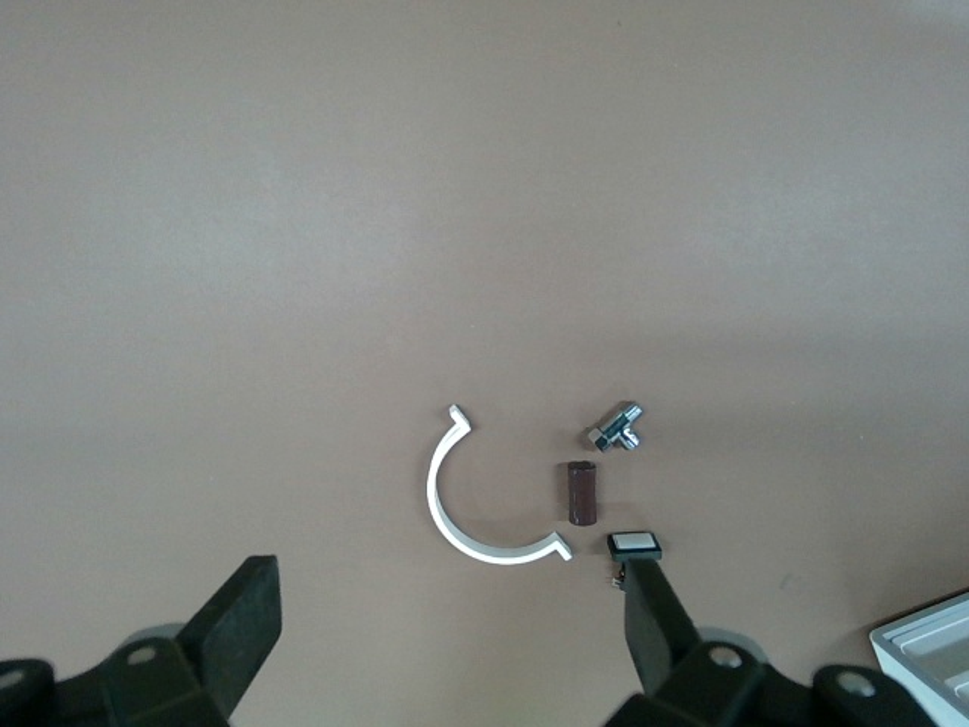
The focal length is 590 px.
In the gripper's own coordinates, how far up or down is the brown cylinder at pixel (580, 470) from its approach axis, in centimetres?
Down by 7.6 centimetres.
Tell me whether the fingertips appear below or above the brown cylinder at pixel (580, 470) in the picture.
Below.
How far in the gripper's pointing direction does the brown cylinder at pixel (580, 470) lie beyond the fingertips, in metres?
0.422 metres.
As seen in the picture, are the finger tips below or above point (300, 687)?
Above.
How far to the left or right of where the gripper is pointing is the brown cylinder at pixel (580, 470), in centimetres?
Right by 10.1 centimetres.
